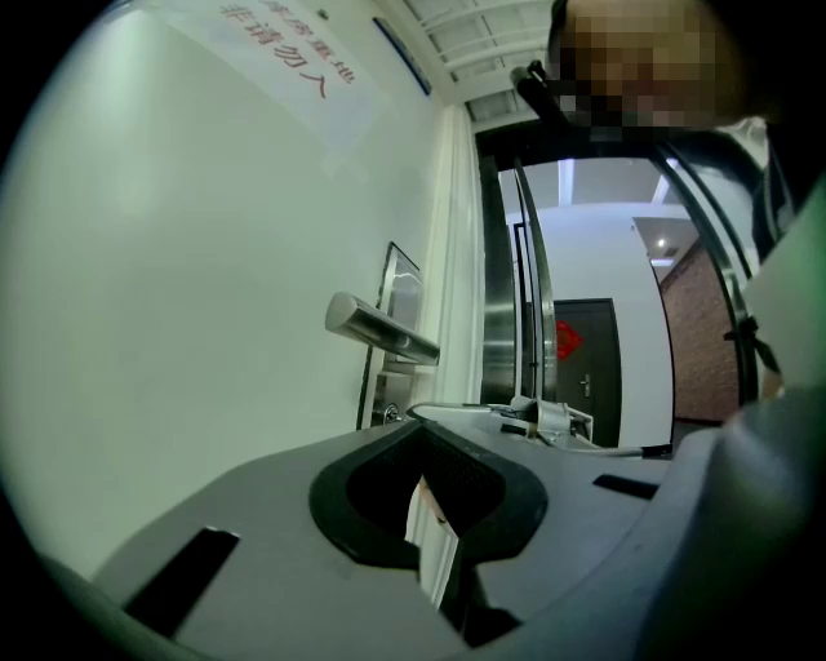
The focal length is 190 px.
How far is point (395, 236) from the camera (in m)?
0.233
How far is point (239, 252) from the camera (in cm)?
9.4
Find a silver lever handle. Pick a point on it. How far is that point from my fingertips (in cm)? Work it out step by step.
Where the fingertips would meet: at (428, 419), depth ≈ 11.0 cm
Silver lever handle: at (354, 320), depth ≈ 9.3 cm
Ahead = object depth - fingertip depth = 9.3 - 11.0 = -1.7 cm
Right of the fingertips ≈ -3.7 cm
Down from the fingertips ≈ -5.8 cm
Distance = √(ahead² + right² + down²) = √((-1.7)² + (-3.7)² + (-5.8)²) = 7.1 cm
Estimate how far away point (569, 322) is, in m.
2.884
